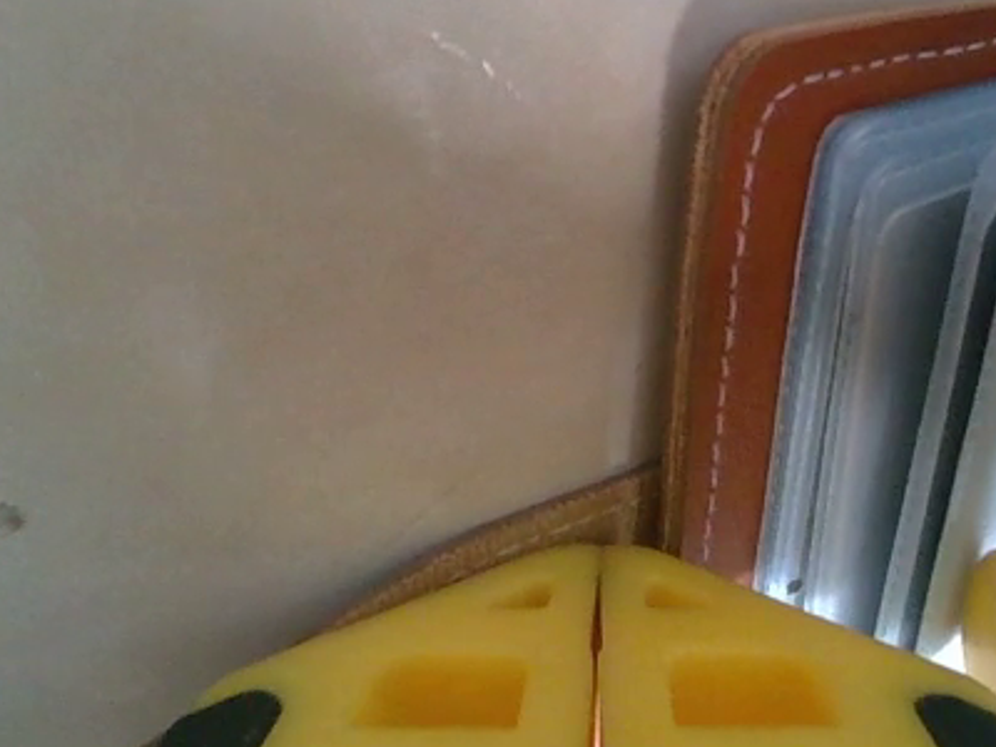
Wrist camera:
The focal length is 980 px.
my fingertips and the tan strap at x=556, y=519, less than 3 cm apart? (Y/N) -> Y
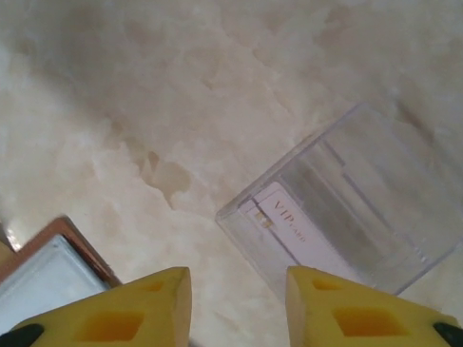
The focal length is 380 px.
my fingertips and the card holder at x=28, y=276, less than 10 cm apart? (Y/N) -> N
